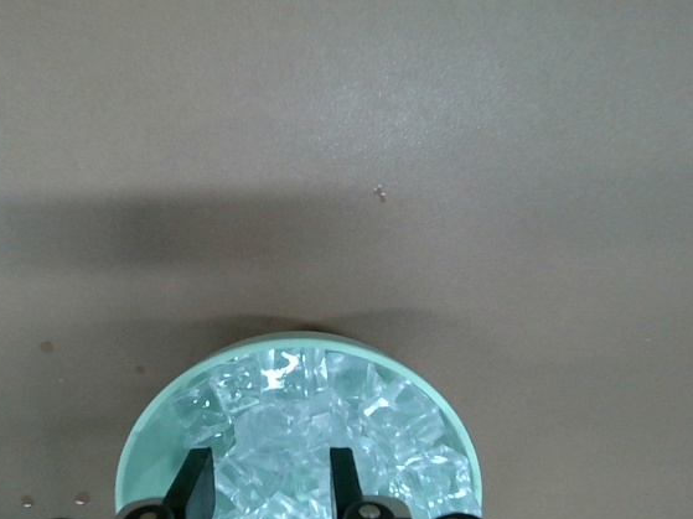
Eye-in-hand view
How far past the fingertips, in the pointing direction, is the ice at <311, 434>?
Around 0.8 inches

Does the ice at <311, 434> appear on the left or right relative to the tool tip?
Right

